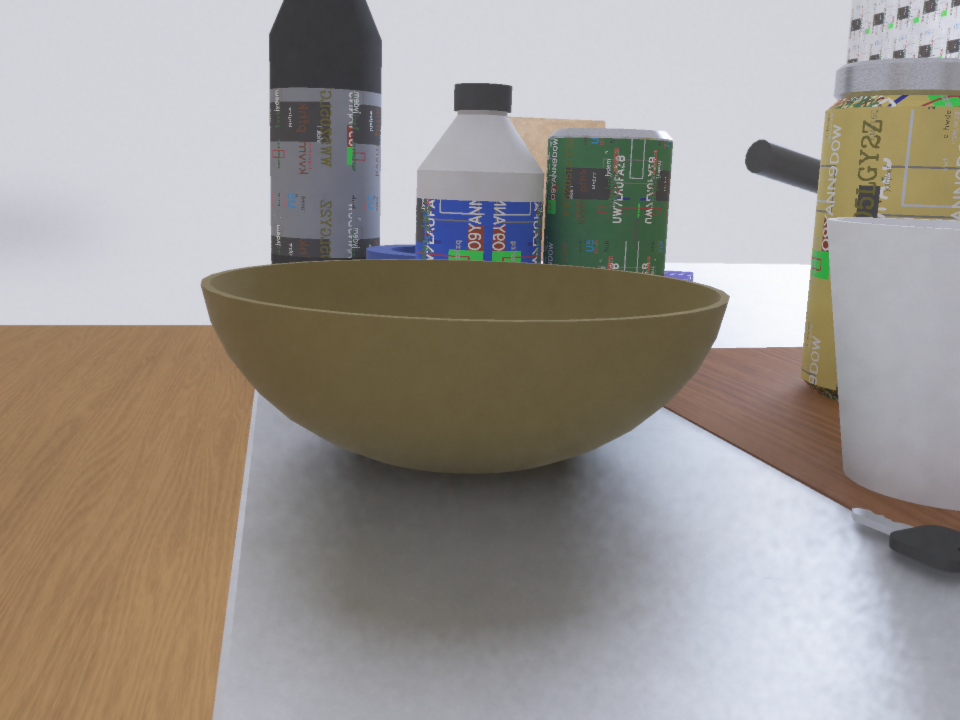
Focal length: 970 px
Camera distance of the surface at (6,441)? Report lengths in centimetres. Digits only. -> 269.1
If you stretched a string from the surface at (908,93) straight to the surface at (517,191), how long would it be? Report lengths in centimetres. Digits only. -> 18.1
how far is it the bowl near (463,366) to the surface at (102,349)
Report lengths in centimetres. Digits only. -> 410.1
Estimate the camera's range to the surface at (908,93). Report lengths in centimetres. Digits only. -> 40.8
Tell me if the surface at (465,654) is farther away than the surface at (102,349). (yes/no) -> no
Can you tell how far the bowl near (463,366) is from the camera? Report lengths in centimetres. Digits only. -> 26.7
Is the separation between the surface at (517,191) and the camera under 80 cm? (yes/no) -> yes
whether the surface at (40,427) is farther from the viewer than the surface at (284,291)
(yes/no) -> yes
